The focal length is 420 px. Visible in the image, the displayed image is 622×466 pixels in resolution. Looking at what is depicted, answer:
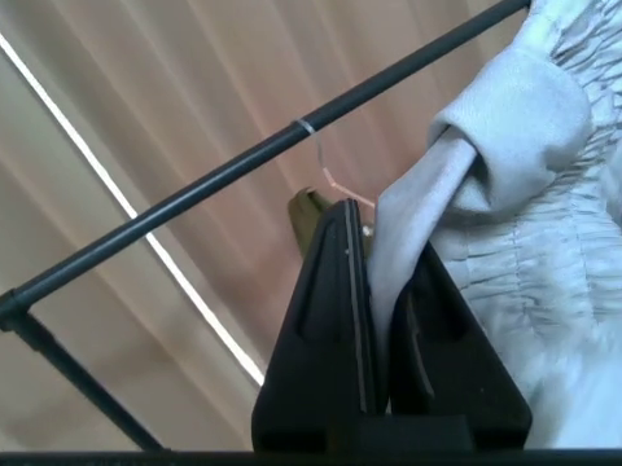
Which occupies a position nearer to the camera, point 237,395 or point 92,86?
point 92,86

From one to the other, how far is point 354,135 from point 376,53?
0.13 m

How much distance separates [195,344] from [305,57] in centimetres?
49.0

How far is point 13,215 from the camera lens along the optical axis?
1.873 ft

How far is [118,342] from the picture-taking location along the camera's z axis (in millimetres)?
673

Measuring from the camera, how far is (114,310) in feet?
2.14

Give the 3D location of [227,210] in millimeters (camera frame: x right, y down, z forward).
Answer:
(-128, -36, 658)

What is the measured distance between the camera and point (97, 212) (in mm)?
602

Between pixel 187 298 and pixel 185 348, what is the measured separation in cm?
9.3

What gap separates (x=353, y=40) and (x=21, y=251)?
553mm

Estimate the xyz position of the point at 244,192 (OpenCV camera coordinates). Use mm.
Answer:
(-102, -63, 657)

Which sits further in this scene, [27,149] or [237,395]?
[237,395]

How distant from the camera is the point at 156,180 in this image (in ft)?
2.01

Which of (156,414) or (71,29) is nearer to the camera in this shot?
(71,29)

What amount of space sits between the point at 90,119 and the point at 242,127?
197 mm

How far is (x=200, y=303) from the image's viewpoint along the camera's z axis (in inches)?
27.44

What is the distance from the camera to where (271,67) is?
23.77 inches

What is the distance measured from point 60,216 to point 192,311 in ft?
0.78

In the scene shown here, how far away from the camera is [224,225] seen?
2.184 feet

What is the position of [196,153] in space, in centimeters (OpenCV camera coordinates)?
(-16.4, -11.5, 61.5)

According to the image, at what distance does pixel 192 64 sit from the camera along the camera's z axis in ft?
1.88
